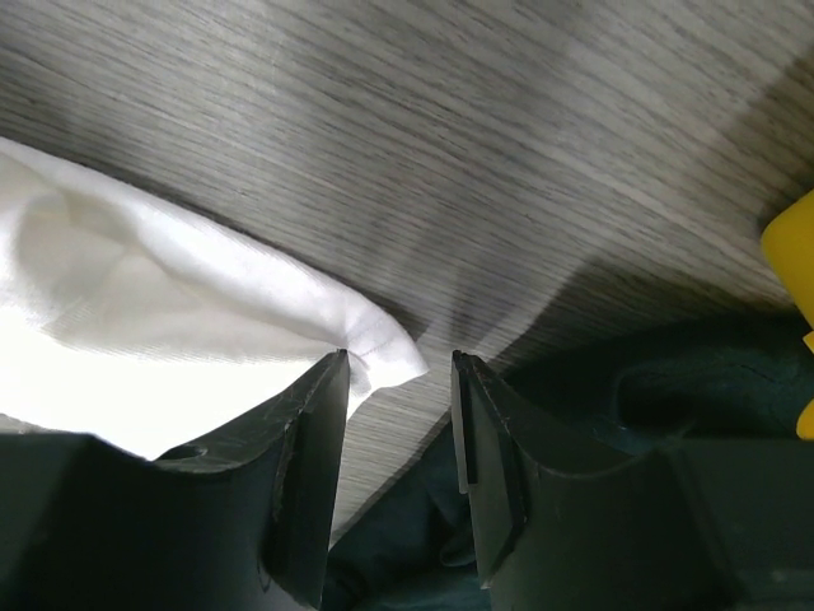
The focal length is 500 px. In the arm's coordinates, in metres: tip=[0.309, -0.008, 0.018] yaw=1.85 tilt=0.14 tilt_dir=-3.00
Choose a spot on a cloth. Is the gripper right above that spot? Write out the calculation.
Cloth: at (154, 323)
Where the gripper would land: (399, 361)
Error right in the image: about -0.064 m
Error up in the image: about 0.023 m
Image right, in the arm's axes = (cos(yaw), sin(yaw)) = (cos(1.85), sin(1.85)) = (-0.276, 0.961)
Image up, in the arm's axes = (-sin(yaw), cos(yaw)) = (-0.961, -0.276)
Move = error right * image right + error up * image up = -0.064 * (-0.276, 0.961) + 0.023 * (-0.961, -0.276) = (-0.004, -0.068) m
New position = tip + move = (0.309, -0.008) + (-0.004, -0.068) = (0.305, -0.076) m
Distance to move = sqrt((-0.004)^2 + (-0.068)^2) = 0.068 m
Lined up (within 0.02 m)? 0.068 >= 0.02, so no
